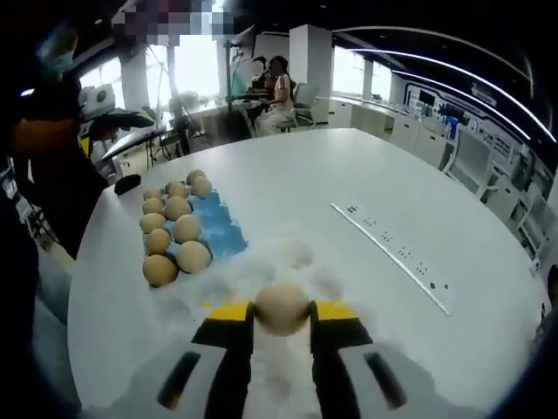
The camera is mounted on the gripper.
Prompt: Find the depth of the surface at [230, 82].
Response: about 1.316 meters

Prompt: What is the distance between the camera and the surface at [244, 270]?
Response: about 0.191 meters

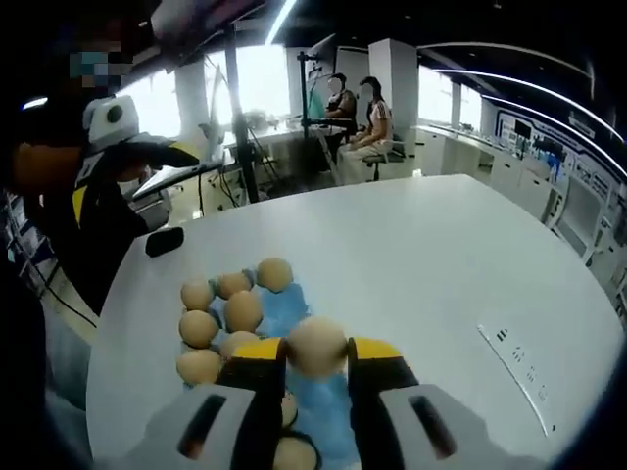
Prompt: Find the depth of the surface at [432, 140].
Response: about 2.302 meters

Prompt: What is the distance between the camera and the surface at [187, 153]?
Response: about 0.174 meters

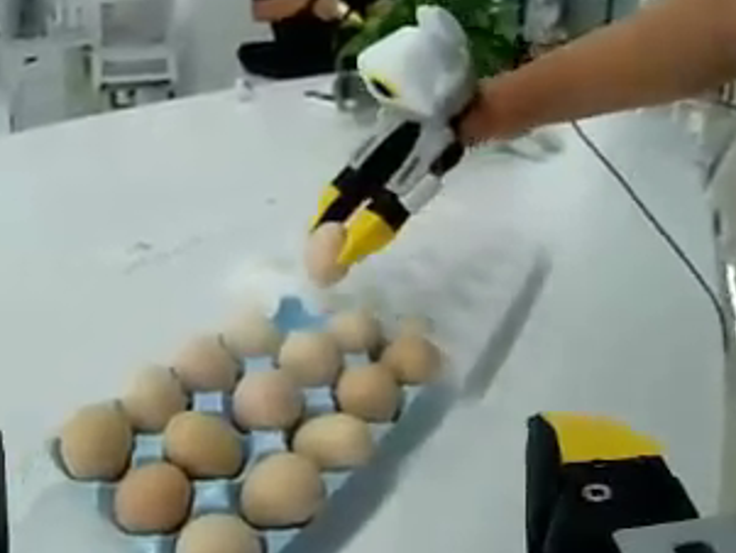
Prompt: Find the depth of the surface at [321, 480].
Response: about 0.256 meters

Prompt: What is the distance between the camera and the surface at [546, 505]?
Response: about 0.093 meters

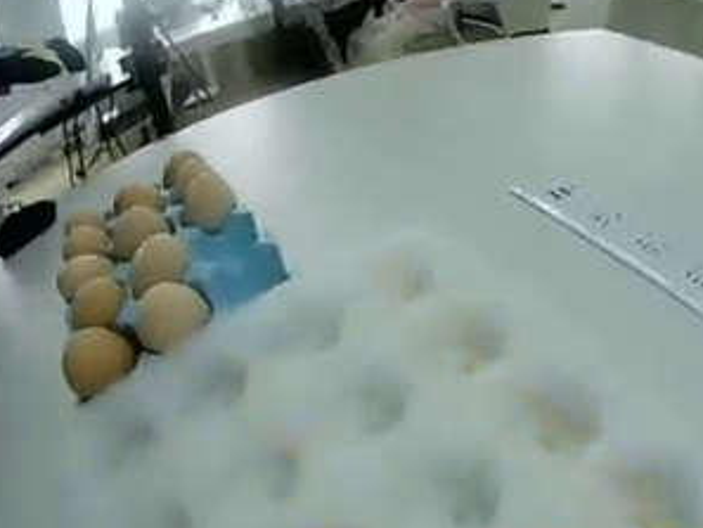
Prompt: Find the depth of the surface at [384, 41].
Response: about 1.892 meters

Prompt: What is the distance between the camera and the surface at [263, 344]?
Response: about 0.226 meters

